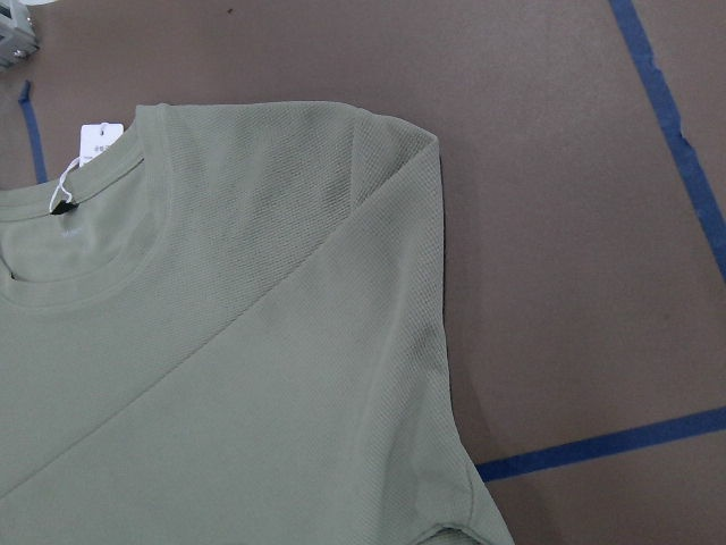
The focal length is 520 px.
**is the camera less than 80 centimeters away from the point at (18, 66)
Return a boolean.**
true

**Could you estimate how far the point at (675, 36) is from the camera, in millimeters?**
264 millimeters

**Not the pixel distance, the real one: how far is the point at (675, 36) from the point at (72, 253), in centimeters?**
40.0 centimeters

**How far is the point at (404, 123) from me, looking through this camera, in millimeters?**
301 millimeters

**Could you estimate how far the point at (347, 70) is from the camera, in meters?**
0.321 meters

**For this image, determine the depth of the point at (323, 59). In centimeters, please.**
32.7 centimeters

